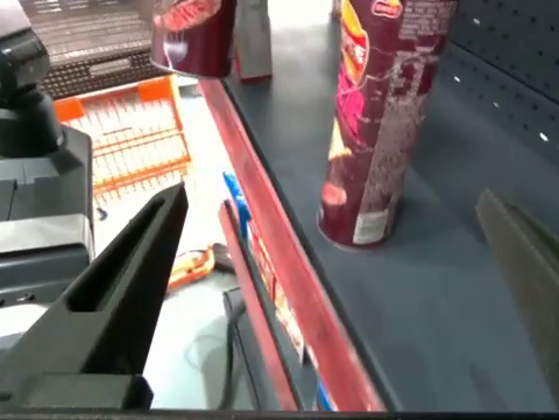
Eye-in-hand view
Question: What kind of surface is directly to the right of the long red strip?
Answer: A dark grey store shelf

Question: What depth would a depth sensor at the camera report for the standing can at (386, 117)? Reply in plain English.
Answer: 9.5 in from the camera.

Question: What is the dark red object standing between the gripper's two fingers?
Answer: A snack canister

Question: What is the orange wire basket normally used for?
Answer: Carrying or holding goods

